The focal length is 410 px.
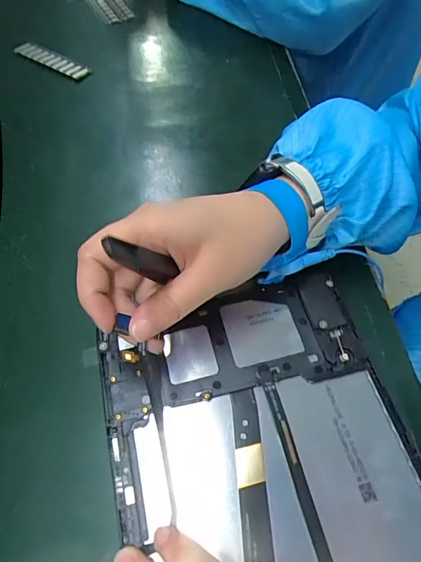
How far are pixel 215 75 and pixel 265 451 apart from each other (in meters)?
0.367

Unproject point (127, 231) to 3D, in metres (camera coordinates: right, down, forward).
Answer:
(-0.040, -0.024, 0.199)

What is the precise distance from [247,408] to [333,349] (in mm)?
61

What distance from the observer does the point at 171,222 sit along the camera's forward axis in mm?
199

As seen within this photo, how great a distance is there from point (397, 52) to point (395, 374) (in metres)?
0.517

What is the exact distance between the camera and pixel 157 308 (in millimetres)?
203

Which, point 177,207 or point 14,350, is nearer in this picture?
point 177,207

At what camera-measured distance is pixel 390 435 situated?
21.3 centimetres

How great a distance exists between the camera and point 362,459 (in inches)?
8.20

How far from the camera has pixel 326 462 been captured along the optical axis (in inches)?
8.19

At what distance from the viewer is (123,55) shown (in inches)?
19.47

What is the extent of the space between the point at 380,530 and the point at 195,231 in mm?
166

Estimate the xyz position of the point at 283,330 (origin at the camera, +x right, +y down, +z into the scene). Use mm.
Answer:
(43, 29, 245)

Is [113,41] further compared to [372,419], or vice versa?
[113,41]

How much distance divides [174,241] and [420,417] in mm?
175

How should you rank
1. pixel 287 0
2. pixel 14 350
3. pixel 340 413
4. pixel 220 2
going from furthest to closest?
pixel 220 2 > pixel 287 0 > pixel 14 350 > pixel 340 413

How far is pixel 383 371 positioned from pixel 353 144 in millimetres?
143

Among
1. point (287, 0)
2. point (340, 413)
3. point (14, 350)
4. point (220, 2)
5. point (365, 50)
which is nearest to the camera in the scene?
point (340, 413)

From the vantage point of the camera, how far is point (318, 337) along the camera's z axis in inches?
9.54

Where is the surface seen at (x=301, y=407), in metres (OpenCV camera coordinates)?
(0.049, 0.068, 0.223)

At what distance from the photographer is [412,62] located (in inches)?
24.81

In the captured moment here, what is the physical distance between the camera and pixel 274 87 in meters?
0.416

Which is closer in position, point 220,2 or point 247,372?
point 247,372
